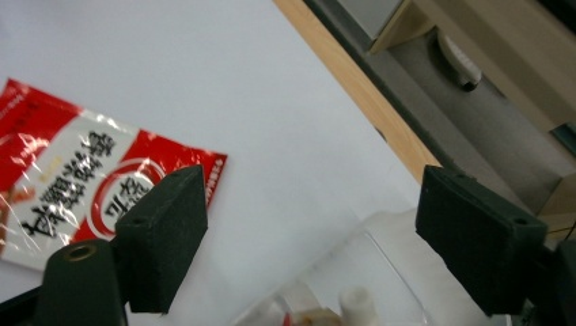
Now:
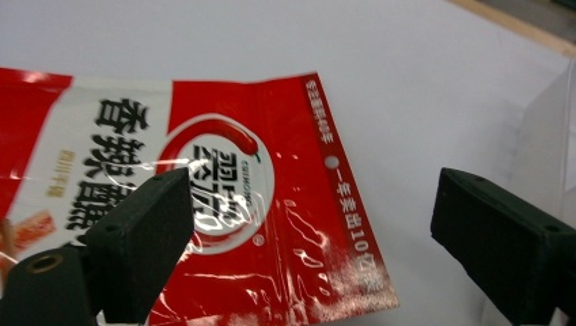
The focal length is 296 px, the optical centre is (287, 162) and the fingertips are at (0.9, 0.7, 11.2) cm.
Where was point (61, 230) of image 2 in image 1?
[37, 199]
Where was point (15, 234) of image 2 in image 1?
[15, 195]
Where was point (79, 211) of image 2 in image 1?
[49, 192]
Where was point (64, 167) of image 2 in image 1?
[53, 166]
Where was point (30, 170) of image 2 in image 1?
[36, 163]
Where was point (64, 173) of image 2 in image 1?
[52, 169]
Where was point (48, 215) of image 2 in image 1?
[33, 189]
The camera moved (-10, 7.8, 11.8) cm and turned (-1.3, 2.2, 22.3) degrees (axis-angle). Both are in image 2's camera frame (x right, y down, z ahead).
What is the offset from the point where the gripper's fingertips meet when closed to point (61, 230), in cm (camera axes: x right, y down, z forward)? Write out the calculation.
Same point in image 1: (37, 199)
Lens distortion: small
With the camera's turn undone = (37, 199) rotated by (1.3, -2.2, -22.3) degrees = (52, 290)
Shift in y = 290 − 230 = 60 px
Pixels from centre = 290 − 162 = 128 px
Depth = (focal length × move down − pixels from centre × move ahead) ÷ shift = (296 × 7.8 − 128 × 11.8) ÷ 60 = (2308.8 − 1510.4) ÷ 60 = 798.4 ÷ 60 = 13.3 cm
Right of the camera = (x − centre x) × depth ÷ focal length = (61 − 287) × 13.3 ÷ 296 = -10.2 cm
Down from the camera = (y − centre y) × depth ÷ focal length = (230 − 162) × 13.3 ÷ 296 = 3.1 cm
Offset = (right, down, depth) − fingertips = (-10.2, 3.1, 13.3) − (0.9, 0.7, 11.2) = (-11.1, 2.4, 2.1) cm
Would closing now pinch that exact spot? no
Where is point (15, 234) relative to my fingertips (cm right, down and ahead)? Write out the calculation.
Same point in image 1: (15, 195)
Lens distortion: small
With the camera's turn undone = (15, 195) rotated by (1.3, -2.2, -22.3) degrees = (28, 295)
Shift in y = 295 − 234 = 61 px
Pixels from centre = 295 − 162 = 133 px
Depth = (focal length × move down − pixels from centre × move ahead) ÷ shift = (296 × 7.8 − 133 × 11.8) ÷ 61 = (2308.8 − 1569.4) ÷ 61 = 739.4 ÷ 61 = 12.1 cm
Right of the camera = (x − centre x) × depth ÷ focal length = (15 − 287) × 12.1 ÷ 296 = -11.1 cm
Down from the camera = (y − centre y) × depth ÷ focal length = (234 − 162) × 12.1 ÷ 296 = 2.9 cm
Offset = (right, down, depth) − fingertips = (-11.1, 2.9, 12.1) − (0.9, 0.7, 11.2) = (-12.0, 2.2, 0.9) cm
Would closing now pinch that exact spot? no
